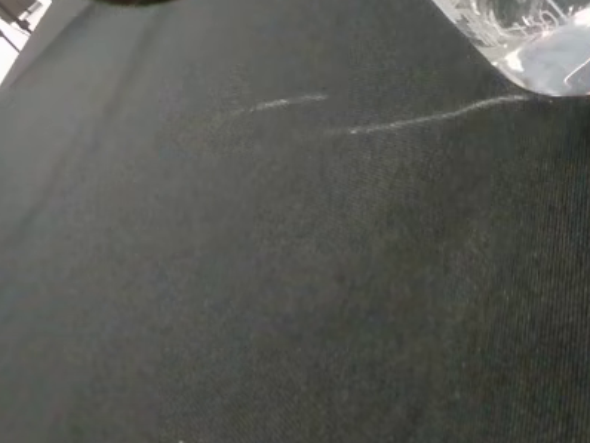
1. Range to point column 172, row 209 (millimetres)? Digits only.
279
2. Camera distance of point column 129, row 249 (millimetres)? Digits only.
286
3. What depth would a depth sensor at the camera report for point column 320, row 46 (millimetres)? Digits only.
265
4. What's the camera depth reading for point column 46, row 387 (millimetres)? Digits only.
271
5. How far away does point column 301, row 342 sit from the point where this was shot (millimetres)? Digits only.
183
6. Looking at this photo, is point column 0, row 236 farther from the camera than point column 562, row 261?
yes
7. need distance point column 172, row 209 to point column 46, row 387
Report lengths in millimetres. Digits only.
63
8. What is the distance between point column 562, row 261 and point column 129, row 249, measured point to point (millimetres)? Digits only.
173
